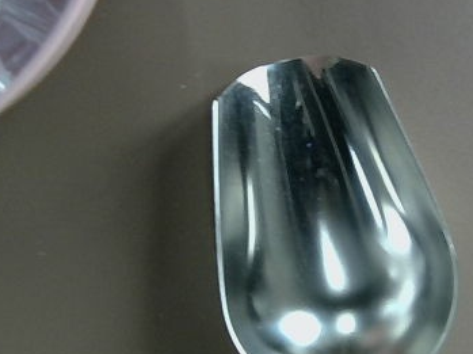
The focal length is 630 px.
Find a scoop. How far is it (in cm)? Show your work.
Position in the image: (355, 335)
Endpoints: (223, 300), (455, 293)
Span in pixels = √((455 − 223)² + (300 − 293)²) = 232 px
Actual span ≈ 10.5 cm
Distance from the camera = focal length × actual span ÷ span in pixels = 630 × 10.5 ÷ 232 = 28.5 cm
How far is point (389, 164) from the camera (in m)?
0.284
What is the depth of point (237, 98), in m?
0.279
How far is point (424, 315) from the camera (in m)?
0.284
